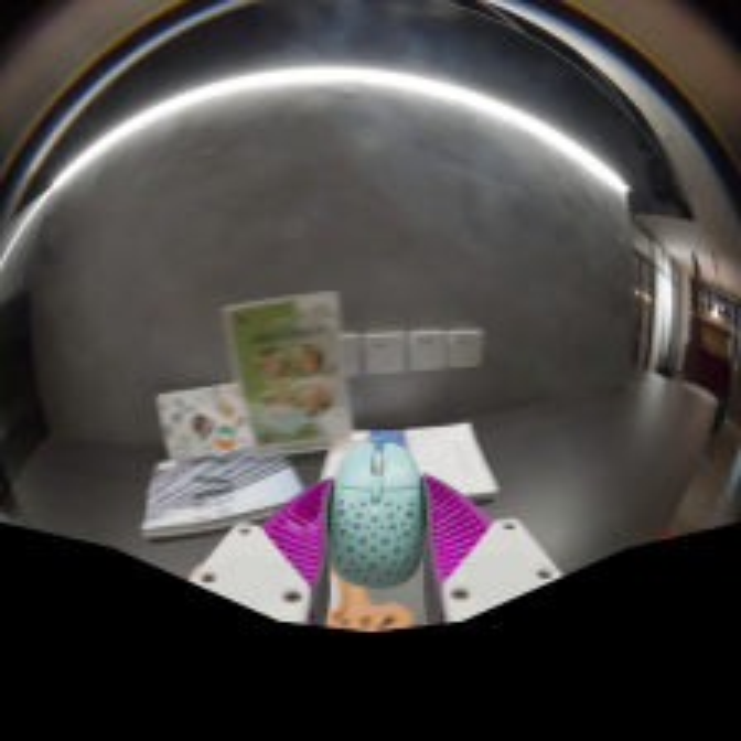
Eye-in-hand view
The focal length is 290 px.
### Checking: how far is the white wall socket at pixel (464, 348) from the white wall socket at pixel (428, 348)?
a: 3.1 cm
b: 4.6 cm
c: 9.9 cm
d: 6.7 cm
c

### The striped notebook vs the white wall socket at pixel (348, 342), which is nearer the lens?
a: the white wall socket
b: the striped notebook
b

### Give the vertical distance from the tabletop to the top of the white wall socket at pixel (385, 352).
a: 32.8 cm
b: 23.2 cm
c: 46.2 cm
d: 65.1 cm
b

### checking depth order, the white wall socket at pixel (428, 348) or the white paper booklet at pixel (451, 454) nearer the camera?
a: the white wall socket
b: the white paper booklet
b

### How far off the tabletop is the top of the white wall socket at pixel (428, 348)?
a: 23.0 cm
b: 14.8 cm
a

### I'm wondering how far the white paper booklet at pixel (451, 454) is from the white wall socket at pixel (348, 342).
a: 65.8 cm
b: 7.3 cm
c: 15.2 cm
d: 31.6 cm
d

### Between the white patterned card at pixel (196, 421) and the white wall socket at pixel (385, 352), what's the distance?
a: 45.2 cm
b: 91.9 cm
a

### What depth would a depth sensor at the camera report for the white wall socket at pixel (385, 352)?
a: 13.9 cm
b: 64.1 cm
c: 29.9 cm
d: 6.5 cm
b

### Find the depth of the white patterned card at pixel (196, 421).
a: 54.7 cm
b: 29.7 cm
a

